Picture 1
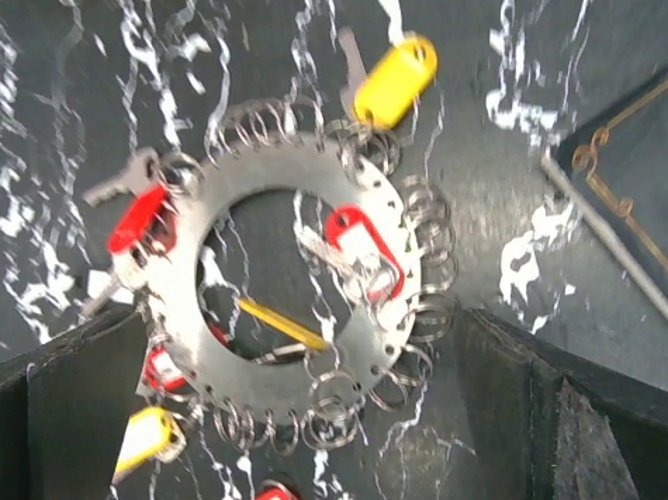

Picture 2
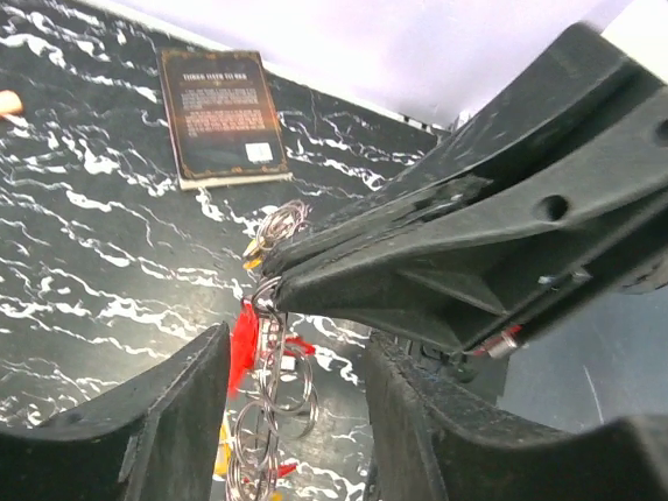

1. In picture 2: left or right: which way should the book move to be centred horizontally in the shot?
right
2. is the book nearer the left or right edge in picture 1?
right
